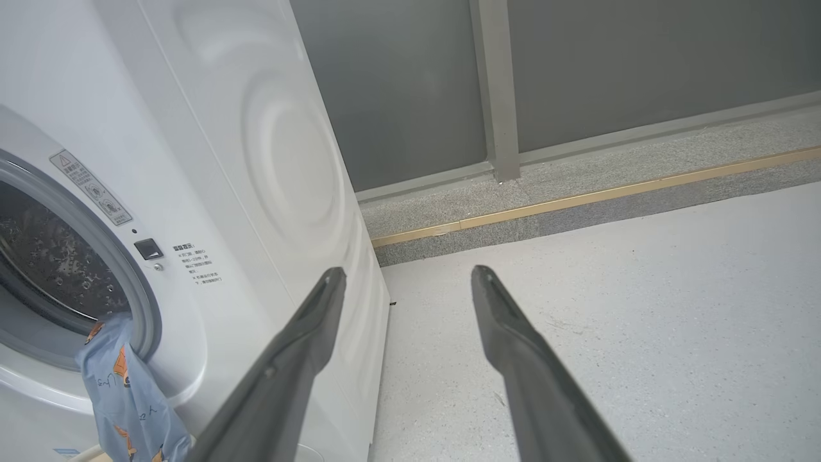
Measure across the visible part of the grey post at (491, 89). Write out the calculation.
True span ≈ 9.9 cm
Edges: (480, 91), (513, 88)
Span in pixels = sqrt((513 - 480)^2 + (91 - 88)^2) = 33 px
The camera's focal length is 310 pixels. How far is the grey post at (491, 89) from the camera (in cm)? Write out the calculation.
Depth = focal length * true span / span in pixels = 310 * 9.9 / 33 = 93.0 cm
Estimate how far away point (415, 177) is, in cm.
120.8
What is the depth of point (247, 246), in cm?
33.5
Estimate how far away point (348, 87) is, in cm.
105.3
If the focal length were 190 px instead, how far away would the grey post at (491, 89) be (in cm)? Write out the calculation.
Depth = focal length * true span / span in pixels = 190 * 9.9 / 33 = 57.0 cm
